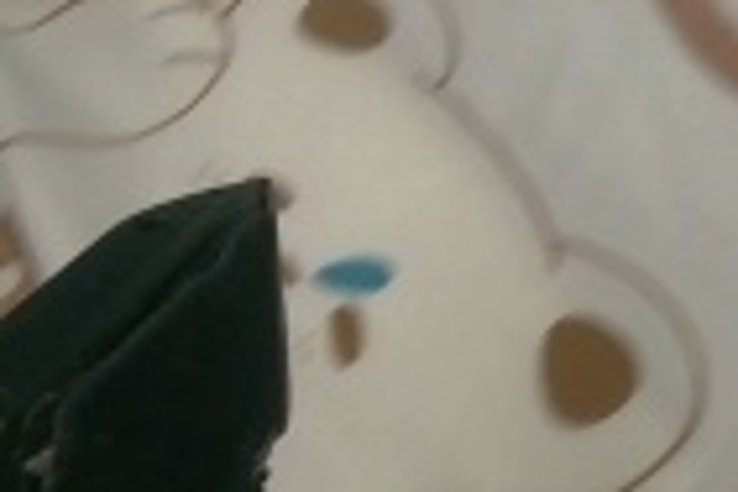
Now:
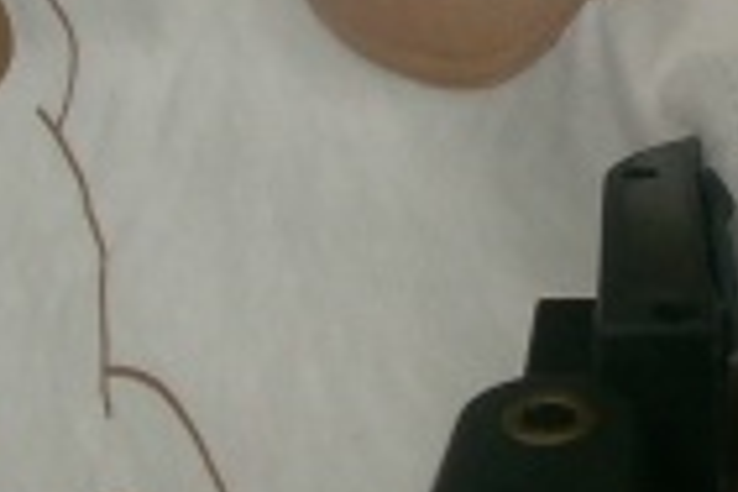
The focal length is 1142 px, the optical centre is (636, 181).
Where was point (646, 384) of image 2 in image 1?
on the gripper
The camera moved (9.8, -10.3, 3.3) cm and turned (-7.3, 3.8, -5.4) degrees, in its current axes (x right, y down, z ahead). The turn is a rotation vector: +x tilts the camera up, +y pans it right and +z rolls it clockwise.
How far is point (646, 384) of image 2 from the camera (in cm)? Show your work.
Same point in image 1: it moves with the camera, so can't triangulate
Estimated depth ≈ 7.8 cm
